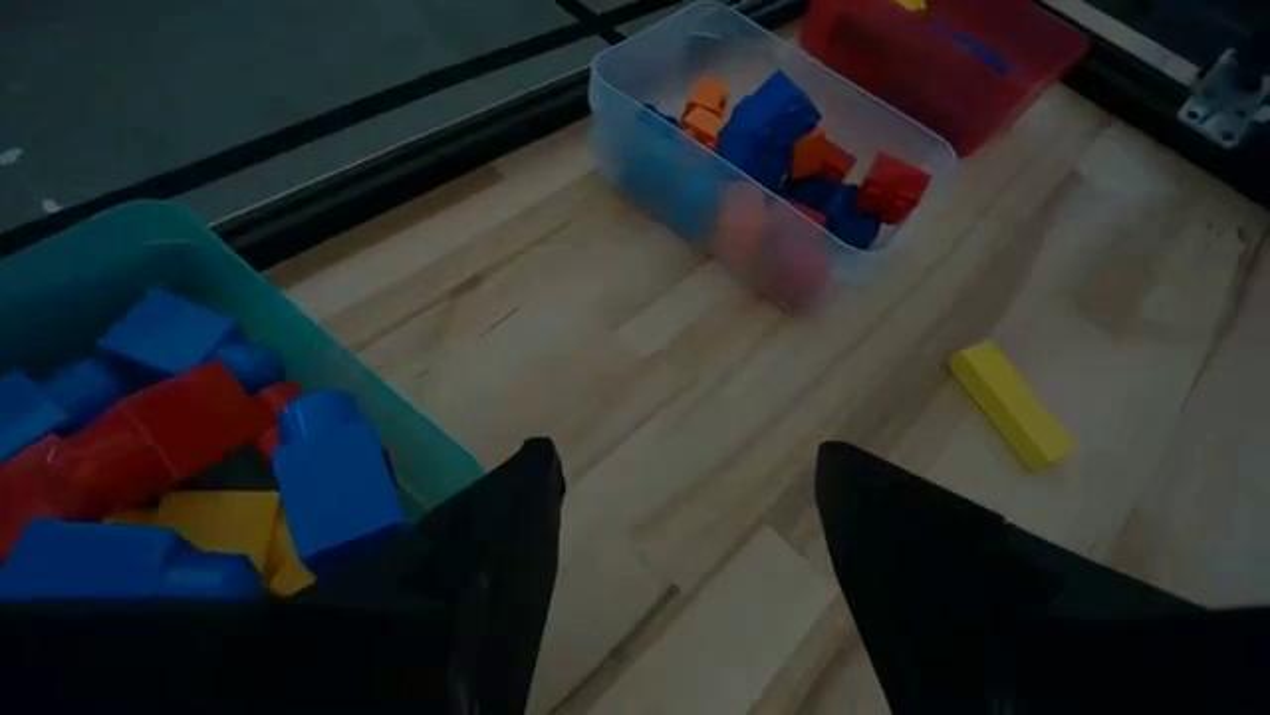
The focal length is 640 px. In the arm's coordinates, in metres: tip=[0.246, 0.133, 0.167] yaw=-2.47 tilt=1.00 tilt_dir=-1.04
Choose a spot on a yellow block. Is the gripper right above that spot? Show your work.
Yellow block: at (1038, 437)
Where the gripper would land: (574, 675)
Offset right in the picture ≈ 0.232 m
Offset up in the picture ≈ 0.116 m
Picture right, in the arm's axes = (cos(yaw), sin(yaw)) = (cos(-2.47), sin(-2.47)) = (-0.783, -0.622)
Picture up, in the arm's axes = (-sin(yaw), cos(yaw)) = (0.622, -0.783)
Move = offset right × picture right + offset up × picture up = 0.232 × (-0.783, -0.622) + 0.116 × (0.622, -0.783) = (-0.110, -0.235) m
New position = tip + move = (0.246, 0.133) + (-0.110, -0.235) = (0.136, -0.102) m
Distance to move = √((-0.110)² + (-0.235)²) = 0.259 m
Lined up (within 0.02 m)? 0.259 ≥ 0.02, so no
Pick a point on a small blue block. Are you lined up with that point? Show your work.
Small blue block: at (338, 489)
Where the gripper would land: (574, 675)
Offset right in the picture ≈ -0.085 m
Offset up in the picture ≈ 0.037 m
Picture right, in the arm's axes = (cos(yaw), sin(yaw)) = (cos(-2.47), sin(-2.47)) = (-0.783, -0.622)
Picture up, in the arm's axes = (-sin(yaw), cos(yaw)) = (0.622, -0.783)
Move = offset right × picture right + offset up × picture up = -0.085 × (-0.783, -0.622) + 0.037 × (0.622, -0.783) = (0.090, 0.024) m
New position = tip + move = (0.246, 0.133) + (0.090, 0.024) = (0.336, 0.157) m
Distance to move = √(0.090² + 0.024²) = 0.093 m
Lined up (within 0.02 m)? 0.093 ≥ 0.02, so no
